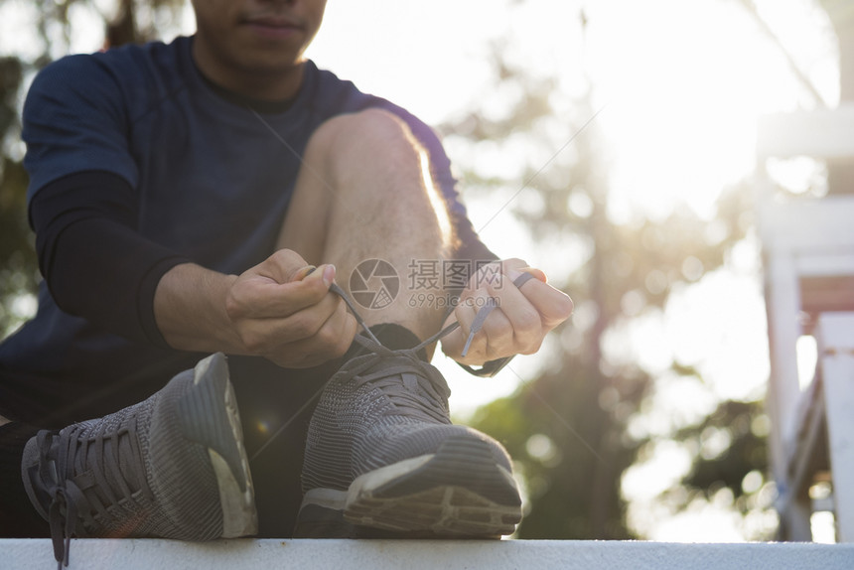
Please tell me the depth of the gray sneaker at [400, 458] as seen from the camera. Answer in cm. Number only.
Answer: 95.1
